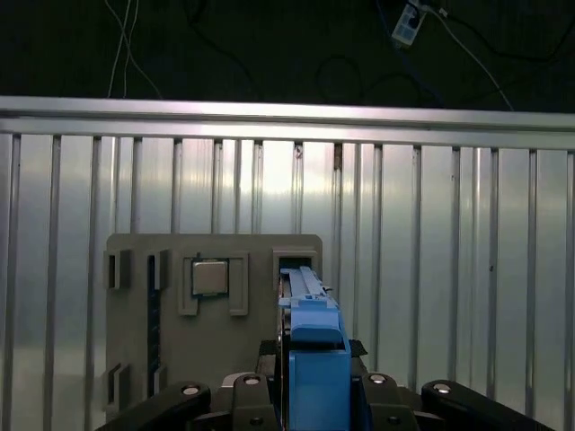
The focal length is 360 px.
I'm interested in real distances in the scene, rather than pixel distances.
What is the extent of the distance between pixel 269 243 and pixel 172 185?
113 millimetres

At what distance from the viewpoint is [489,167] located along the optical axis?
361mm

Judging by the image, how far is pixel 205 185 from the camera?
0.354 metres

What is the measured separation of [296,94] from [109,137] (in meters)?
0.924

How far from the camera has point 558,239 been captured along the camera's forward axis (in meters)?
0.362

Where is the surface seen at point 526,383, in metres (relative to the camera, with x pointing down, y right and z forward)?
(0.168, 0.246, 0.361)

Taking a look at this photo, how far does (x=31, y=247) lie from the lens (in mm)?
348

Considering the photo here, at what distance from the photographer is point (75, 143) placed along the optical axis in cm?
35.1

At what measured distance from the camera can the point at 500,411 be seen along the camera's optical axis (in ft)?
0.316

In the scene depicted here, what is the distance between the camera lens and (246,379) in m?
0.112

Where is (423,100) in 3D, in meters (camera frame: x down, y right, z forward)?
(-0.405, 0.469, 1.203)

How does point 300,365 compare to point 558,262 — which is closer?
point 300,365

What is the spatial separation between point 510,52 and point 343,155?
123.5cm

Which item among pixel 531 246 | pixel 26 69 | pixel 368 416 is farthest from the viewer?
pixel 26 69

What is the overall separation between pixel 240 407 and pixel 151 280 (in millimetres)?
252

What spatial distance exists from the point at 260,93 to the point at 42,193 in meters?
0.936

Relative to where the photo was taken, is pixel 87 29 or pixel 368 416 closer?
pixel 368 416

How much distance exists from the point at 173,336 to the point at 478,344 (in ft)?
0.995

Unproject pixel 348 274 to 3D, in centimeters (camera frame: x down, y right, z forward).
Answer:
(5.5, 6.3, 35.5)

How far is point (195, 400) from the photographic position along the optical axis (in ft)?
0.330

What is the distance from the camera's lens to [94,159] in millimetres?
353

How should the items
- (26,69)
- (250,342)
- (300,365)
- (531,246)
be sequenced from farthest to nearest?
(26,69) → (531,246) → (250,342) → (300,365)

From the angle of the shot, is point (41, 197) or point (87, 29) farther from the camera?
point (87, 29)
